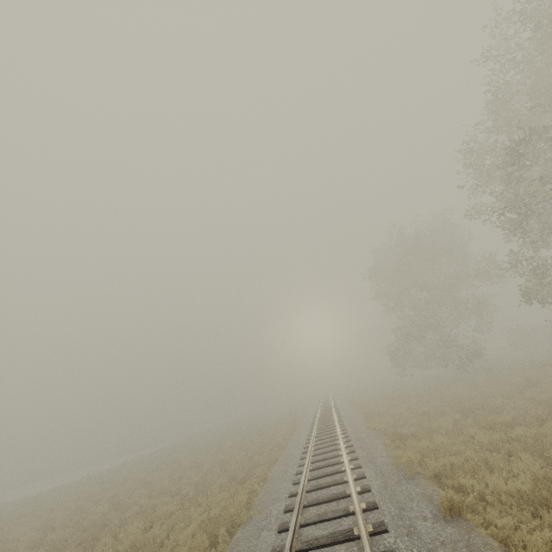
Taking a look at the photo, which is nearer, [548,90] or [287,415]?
[548,90]

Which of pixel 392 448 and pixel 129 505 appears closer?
pixel 392 448

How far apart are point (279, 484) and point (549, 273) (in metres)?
16.4

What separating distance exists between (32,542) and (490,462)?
751 inches

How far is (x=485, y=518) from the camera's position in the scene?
5699 millimetres

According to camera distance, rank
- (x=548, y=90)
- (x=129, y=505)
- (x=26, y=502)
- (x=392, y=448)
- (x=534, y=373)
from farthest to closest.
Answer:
(x=26, y=502), (x=534, y=373), (x=129, y=505), (x=548, y=90), (x=392, y=448)

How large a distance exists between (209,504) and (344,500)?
6.57 m

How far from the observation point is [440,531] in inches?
211

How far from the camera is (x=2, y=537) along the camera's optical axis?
561 inches

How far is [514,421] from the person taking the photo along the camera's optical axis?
10.9m

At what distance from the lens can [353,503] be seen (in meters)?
6.96

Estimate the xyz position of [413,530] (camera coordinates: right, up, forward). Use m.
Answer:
(2.77, -5.12, 5.56)

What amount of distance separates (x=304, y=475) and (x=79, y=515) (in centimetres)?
1325

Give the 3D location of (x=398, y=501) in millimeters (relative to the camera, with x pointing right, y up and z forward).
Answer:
(3038, -5615, 6871)

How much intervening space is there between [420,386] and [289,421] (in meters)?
15.0

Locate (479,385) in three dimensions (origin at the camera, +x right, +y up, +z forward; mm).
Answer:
(14169, -7639, 19172)

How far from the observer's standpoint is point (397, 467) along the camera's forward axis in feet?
29.8

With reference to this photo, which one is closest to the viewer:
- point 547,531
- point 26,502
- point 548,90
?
point 547,531

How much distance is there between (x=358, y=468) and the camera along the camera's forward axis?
950 centimetres

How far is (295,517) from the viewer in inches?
264

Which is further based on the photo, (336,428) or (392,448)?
(336,428)

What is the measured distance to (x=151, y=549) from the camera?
27.9 feet
